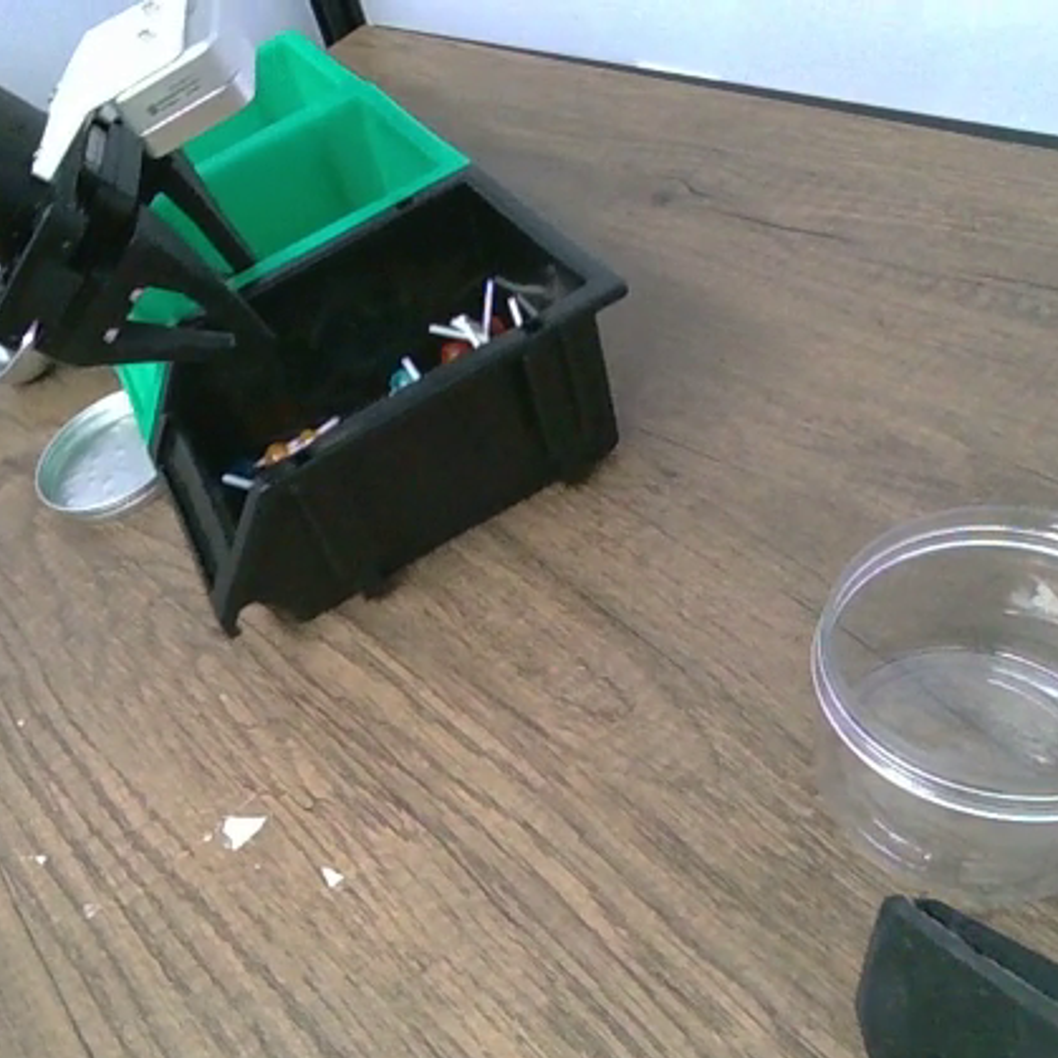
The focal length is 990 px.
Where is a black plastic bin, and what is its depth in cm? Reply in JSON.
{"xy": [415, 465], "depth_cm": 35.4}
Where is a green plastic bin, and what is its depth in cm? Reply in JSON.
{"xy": [321, 152], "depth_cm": 48.3}
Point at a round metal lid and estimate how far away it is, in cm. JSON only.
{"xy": [97, 473], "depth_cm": 49.4}
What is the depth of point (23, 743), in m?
0.398
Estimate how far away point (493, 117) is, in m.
0.598
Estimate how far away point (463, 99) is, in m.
0.626
